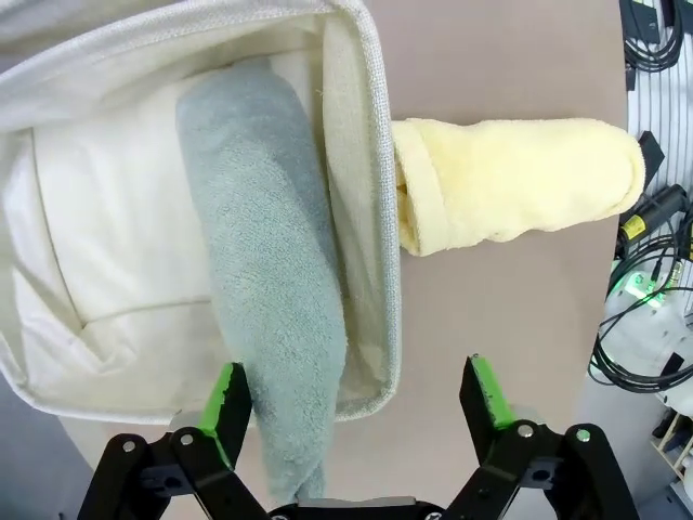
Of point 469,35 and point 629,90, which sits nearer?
point 469,35

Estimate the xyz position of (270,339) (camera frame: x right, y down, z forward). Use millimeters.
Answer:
(-31, 31, 157)

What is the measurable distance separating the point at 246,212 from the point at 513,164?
169mm

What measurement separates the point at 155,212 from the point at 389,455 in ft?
1.192

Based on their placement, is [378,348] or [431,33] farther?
[431,33]

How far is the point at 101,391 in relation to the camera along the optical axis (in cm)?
23.8

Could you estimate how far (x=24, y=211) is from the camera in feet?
0.803

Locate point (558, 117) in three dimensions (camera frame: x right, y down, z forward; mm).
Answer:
(188, -130, 295)

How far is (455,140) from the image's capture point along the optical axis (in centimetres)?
23.4

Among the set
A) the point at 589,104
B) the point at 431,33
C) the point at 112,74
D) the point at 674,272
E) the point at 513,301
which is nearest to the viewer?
the point at 112,74

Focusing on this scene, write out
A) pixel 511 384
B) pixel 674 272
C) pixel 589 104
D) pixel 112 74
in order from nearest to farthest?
pixel 112 74 → pixel 589 104 → pixel 511 384 → pixel 674 272

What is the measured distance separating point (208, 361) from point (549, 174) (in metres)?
0.269

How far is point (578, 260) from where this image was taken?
0.357 meters

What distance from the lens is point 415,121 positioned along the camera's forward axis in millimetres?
245

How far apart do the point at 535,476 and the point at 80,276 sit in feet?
1.140

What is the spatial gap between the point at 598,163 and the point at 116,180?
36.3 cm

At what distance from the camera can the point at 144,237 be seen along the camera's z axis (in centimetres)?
28.6

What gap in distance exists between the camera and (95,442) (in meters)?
1.483

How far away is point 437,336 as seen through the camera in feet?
1.199

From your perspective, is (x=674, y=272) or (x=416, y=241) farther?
(x=674, y=272)

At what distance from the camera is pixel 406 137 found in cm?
23.7

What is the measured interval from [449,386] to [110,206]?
36.6 cm

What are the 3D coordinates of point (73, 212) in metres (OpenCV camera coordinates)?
(-0.224, -0.043, 0.267)
